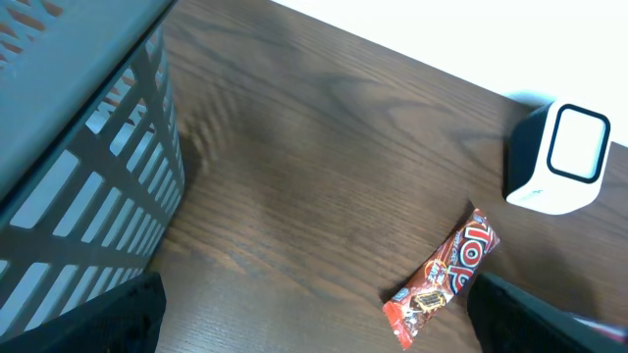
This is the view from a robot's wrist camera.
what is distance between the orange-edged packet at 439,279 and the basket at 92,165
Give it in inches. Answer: 13 in.
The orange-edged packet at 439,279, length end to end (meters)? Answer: 0.16 m.
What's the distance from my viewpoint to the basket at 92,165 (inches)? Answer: 5 in.
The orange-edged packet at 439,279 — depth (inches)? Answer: 13 in.
